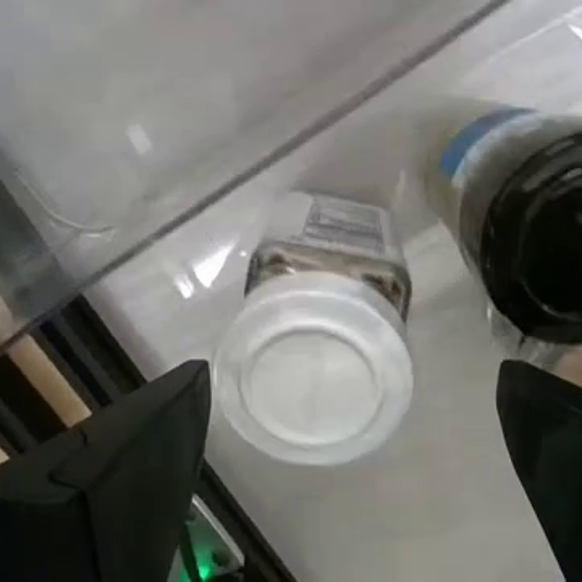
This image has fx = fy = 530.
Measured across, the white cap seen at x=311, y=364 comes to 39 millimetres.
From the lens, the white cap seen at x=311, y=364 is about 103 millimetres away.
